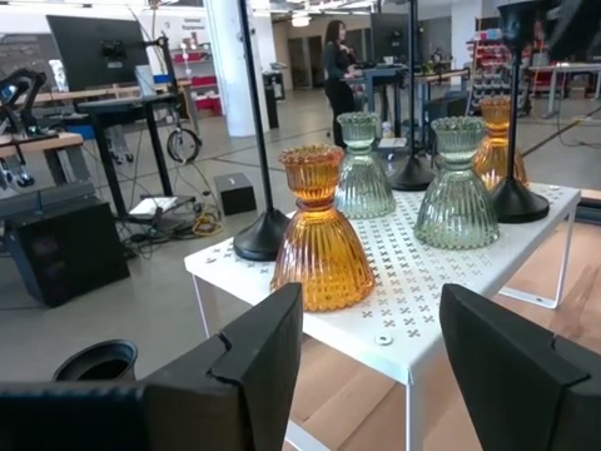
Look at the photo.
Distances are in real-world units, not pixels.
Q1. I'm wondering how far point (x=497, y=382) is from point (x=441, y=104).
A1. 176.0 in

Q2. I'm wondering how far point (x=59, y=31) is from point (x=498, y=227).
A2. 119.2 in

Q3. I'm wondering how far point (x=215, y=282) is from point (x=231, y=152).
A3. 192.9 in

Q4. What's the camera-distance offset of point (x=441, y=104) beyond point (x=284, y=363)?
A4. 158.4 in

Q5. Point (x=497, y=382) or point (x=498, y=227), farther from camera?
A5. Point (x=498, y=227)

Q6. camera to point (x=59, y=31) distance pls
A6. 102.0 in

